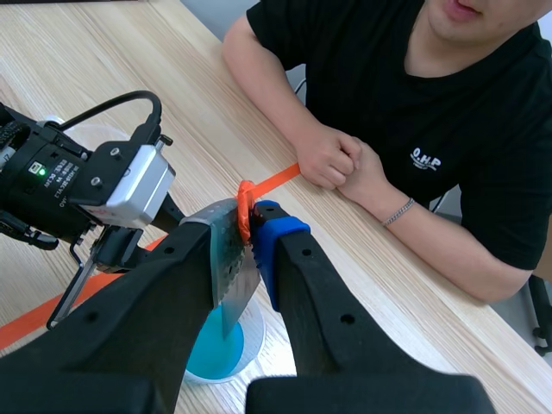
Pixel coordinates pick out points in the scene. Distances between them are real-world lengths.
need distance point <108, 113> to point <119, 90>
about 5.7 cm
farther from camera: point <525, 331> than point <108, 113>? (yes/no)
yes
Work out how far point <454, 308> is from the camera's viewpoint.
about 53.0 cm
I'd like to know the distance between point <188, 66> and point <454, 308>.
about 61.9 cm
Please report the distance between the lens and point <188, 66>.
about 62.2 cm
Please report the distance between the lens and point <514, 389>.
about 48.6 cm
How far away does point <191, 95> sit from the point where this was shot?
about 58.5 cm
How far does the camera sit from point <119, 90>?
about 53.4 cm
